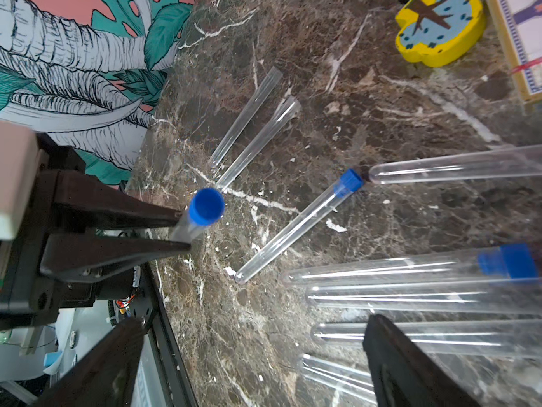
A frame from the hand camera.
Horizontally, the blue stopper at x=207, y=203 is offset from the gripper to the left.
Relative to the end effector, the yellow tree block at x=440, y=20 falls on the right.
Seen from the wrist camera, the yellow tree block at x=440, y=20 sits off the gripper axis vertically, at 9.9 centimeters up.
To point straight at the blue stopper at x=207, y=203, the robot's hand shifts in its camera picture up.
Ignoring sideways offset, the yellow tree block at x=440, y=20 is ahead of the fingertips along the approach axis by 14.1 centimeters.
